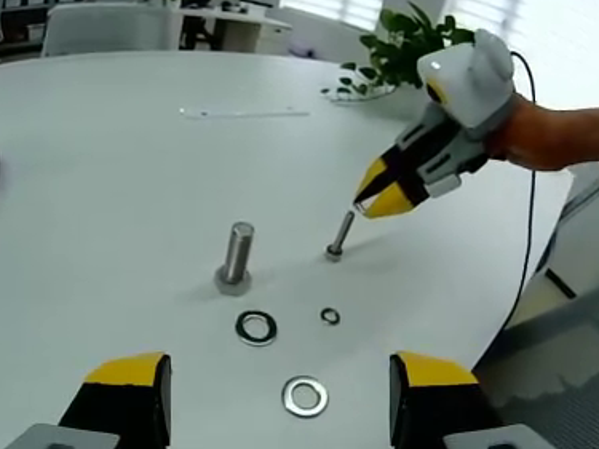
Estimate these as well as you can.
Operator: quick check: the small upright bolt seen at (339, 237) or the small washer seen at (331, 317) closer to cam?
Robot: the small washer
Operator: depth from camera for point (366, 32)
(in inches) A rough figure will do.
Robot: 115 in
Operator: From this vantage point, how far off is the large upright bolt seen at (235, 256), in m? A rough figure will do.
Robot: 0.28 m
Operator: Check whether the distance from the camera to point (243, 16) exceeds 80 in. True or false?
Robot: true
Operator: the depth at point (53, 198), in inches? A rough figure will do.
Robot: 12 in
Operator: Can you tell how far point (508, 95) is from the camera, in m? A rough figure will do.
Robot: 0.23 m
